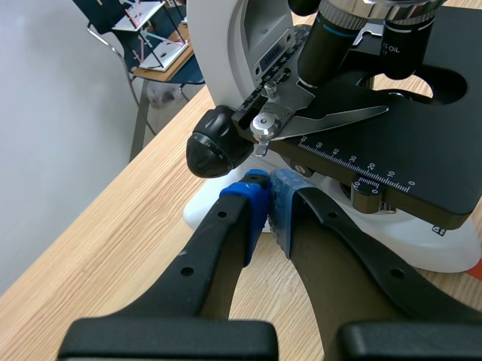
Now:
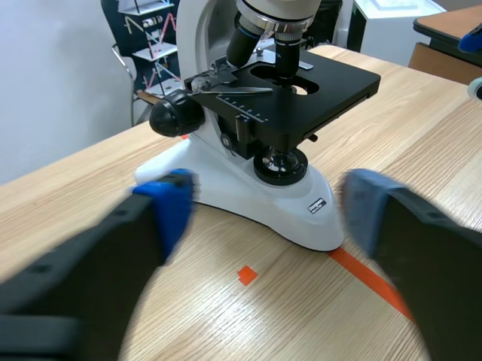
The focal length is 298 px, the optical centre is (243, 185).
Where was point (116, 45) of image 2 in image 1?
[90, 24]
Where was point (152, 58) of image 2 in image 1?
[135, 27]
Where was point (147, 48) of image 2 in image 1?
[126, 16]
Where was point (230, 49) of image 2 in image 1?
[303, 59]
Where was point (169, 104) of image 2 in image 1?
[208, 139]
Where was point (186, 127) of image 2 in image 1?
[238, 160]
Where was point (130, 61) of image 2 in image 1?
[112, 37]
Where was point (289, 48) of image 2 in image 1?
[416, 34]
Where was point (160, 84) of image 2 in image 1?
[152, 53]
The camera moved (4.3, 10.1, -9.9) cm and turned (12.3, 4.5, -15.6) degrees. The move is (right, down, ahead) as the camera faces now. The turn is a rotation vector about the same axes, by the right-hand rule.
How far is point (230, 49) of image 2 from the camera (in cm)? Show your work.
Same point in image 1: (303, 59)
Lens distortion: small
Corrected for the turn = (303, 59) rotated by (-12.3, -4.5, 15.6) degrees = (297, 146)
Parallax in y = 146 - 49 = 97 px
Pixels from centre = 146 - 185 = -39 px
Depth = (focal length * move down - pixels from centre * move ahead) / parallax = (298 * 10.1 - (-39) * (-9.9)) / 97 = (3009.8 - 386.1) / 97 = 2623.7 / 97 = 27.0 cm
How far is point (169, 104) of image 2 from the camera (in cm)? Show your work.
Same point in image 1: (208, 139)
Lens distortion: small
Corrected for the turn = (208, 139) rotated by (-12.3, -4.5, 15.6) degrees = (190, 192)
Parallax in y = 192 - 104 = 88 px
Pixels from centre = 192 - 185 = 7 px
Depth = (focal length * move down - pixels from centre * move ahead) / parallax = (298 * 10.1 - 7 * (-9.9)) / 88 = (3009.8 - (-69.3)) / 88 = 3079.1 / 88 = 35.0 cm
